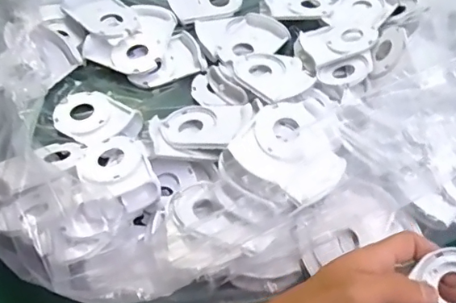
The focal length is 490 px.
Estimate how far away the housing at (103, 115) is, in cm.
47.6
